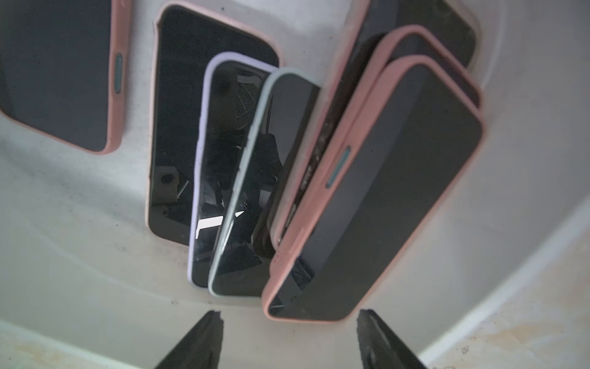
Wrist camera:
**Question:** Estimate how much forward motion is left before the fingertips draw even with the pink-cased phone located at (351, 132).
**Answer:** 4.0 centimetres

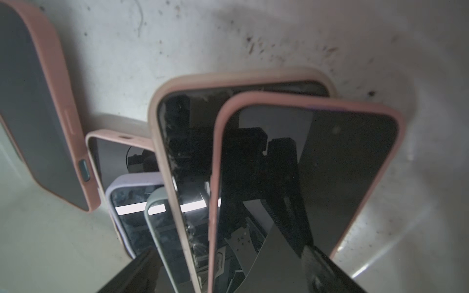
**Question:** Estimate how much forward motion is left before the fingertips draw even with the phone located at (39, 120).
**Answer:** 5.4 centimetres

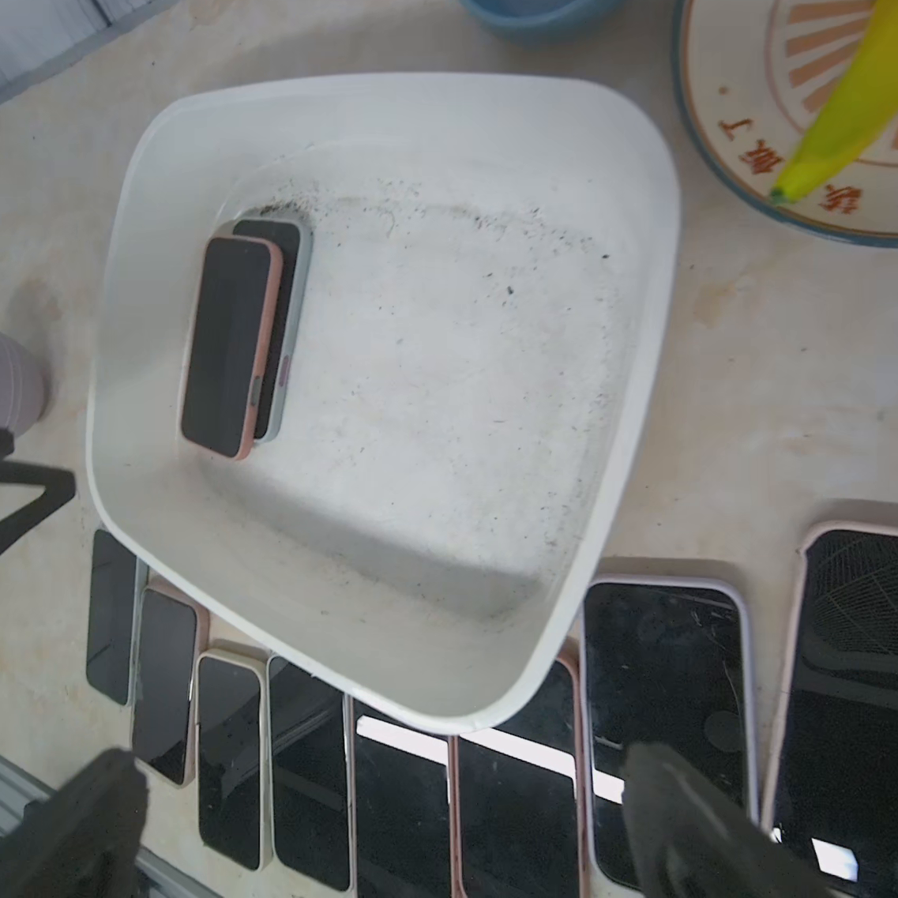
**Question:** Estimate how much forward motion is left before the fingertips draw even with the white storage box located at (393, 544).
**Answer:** 21.9 centimetres

